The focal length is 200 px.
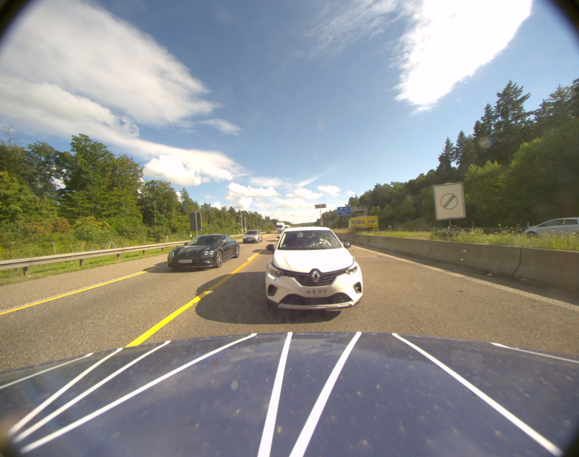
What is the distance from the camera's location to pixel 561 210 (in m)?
22.8

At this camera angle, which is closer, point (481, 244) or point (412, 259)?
point (481, 244)

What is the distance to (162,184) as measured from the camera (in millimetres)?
79484

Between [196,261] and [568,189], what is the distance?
122 ft

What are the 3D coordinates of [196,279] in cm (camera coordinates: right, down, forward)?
(-335, 171, 721)

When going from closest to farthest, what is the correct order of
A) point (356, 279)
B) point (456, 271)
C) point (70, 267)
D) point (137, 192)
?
point (356, 279), point (456, 271), point (70, 267), point (137, 192)

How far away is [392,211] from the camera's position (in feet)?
194

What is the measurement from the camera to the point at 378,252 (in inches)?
501

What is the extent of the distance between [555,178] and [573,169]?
99.7 inches

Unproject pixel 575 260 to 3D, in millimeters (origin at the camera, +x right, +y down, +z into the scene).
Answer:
(6265, 646, 4467)

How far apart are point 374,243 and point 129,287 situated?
573 inches

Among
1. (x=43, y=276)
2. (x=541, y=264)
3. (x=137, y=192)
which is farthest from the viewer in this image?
(x=137, y=192)

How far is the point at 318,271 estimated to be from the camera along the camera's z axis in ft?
11.3

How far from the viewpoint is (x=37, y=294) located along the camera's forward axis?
5884 millimetres

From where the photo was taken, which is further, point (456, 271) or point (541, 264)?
point (456, 271)

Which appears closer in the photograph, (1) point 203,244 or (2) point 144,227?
(1) point 203,244

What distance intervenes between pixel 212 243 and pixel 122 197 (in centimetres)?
5963

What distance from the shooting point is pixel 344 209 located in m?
72.1

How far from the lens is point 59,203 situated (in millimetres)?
51812

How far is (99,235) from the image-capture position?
19196 millimetres

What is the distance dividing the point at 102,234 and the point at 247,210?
3308 centimetres

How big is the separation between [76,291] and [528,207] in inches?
1619

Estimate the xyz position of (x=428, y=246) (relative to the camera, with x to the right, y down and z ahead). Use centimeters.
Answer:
(627, 69, 925)
